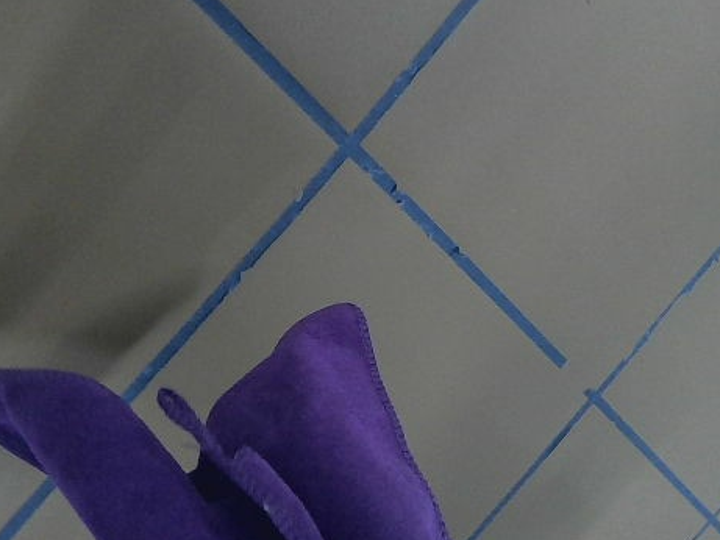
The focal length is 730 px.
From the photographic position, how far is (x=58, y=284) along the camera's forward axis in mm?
393

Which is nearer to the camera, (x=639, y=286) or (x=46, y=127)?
(x=46, y=127)

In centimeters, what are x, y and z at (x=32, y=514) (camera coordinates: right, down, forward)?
(-20.1, 15.0, 44.5)

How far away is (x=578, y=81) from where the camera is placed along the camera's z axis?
522 millimetres

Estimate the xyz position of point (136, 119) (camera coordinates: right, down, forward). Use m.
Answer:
(-0.117, -0.079, 0.377)

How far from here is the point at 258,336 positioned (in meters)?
0.475

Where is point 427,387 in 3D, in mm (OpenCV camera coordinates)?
(53, 93, 578)

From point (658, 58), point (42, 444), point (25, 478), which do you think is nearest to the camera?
point (42, 444)

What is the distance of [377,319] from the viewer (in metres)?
0.520

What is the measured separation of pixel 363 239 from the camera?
484 millimetres

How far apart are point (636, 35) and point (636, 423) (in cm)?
41.1

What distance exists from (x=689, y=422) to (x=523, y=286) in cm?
36.2

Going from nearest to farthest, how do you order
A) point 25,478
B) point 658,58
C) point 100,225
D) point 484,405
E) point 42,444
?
point 42,444 < point 100,225 < point 25,478 < point 658,58 < point 484,405

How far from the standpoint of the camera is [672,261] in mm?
672

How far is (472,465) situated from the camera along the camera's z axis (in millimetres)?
650

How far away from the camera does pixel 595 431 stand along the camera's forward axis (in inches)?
28.59

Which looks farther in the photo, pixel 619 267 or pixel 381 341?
pixel 619 267

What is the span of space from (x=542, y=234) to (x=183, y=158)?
0.297 m

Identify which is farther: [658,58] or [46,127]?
[658,58]

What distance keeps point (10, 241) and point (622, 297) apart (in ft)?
1.658

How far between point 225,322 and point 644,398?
0.482 m

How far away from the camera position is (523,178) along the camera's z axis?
535 mm

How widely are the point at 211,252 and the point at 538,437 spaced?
394 millimetres
